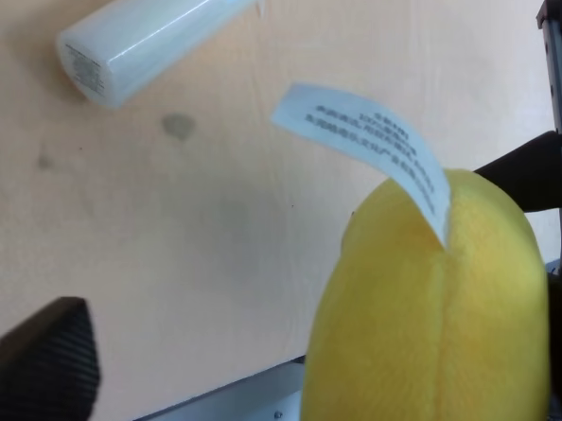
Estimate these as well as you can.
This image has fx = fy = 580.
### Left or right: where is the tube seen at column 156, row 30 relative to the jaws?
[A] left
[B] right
A

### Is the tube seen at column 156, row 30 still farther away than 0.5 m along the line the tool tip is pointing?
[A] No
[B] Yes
A

